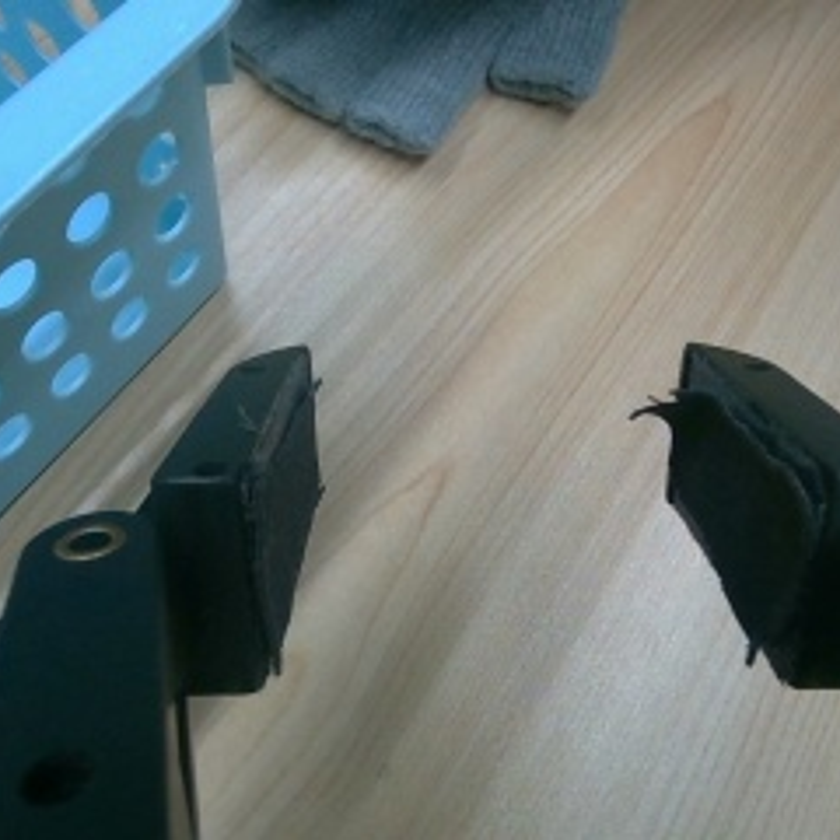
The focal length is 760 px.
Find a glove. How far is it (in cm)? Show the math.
Position in the image: (379, 64)
Endpoints: (260, 77), (600, 77)
Size in the image = 600 − 260 = 340 px
Physical size ≈ 8.9 cm
Depth = focal length × physical size / size in the image = 760 × 8.9 / 340 = 19.9 cm
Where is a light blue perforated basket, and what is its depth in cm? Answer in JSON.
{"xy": [61, 267], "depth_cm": 11.6}
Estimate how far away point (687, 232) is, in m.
0.199
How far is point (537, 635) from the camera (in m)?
0.153
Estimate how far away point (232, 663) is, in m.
0.082
